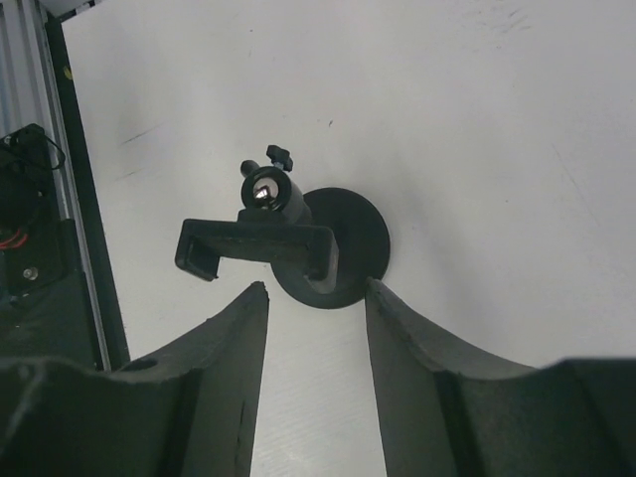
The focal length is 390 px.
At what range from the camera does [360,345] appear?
34.2 cm

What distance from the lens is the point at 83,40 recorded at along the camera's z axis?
483 millimetres

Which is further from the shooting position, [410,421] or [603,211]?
[603,211]

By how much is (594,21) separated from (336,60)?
0.791 feet

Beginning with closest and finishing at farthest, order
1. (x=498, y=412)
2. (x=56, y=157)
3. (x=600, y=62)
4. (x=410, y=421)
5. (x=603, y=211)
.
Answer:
(x=498, y=412) < (x=410, y=421) < (x=603, y=211) < (x=600, y=62) < (x=56, y=157)

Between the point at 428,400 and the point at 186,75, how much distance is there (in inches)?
18.32

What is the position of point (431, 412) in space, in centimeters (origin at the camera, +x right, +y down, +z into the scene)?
(1.8, 2.7, 6.3)

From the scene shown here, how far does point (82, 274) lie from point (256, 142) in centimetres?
23.5

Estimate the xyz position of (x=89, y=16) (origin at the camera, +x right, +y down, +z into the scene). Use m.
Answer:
(-0.292, -0.290, 0.489)

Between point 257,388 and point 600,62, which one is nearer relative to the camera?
point 257,388

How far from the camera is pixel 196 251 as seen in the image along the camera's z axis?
0.182 m

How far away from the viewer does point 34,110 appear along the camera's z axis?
472mm

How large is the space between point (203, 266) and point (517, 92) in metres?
0.329

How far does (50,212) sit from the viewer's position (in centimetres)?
42.6

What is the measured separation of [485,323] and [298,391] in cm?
17.2

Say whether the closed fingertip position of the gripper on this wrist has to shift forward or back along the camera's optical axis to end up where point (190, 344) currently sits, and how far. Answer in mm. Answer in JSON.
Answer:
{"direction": "back", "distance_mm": 61}

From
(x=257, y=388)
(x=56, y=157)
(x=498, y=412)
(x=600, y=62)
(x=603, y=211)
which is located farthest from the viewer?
(x=56, y=157)

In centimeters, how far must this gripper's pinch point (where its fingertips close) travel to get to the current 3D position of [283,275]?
21.1

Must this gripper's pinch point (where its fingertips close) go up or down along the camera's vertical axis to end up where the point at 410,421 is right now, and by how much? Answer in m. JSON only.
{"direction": "down", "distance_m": 0.018}

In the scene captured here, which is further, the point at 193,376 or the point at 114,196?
the point at 114,196

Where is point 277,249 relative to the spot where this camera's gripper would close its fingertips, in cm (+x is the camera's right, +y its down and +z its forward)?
(-1.8, -1.5, 2.9)

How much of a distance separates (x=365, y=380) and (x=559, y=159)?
257 millimetres

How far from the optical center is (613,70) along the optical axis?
0.342m

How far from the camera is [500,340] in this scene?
320 millimetres

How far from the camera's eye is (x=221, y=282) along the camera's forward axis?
0.380m

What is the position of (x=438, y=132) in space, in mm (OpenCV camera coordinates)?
(112, -105, 364)

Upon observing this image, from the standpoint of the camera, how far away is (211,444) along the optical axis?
7.4cm
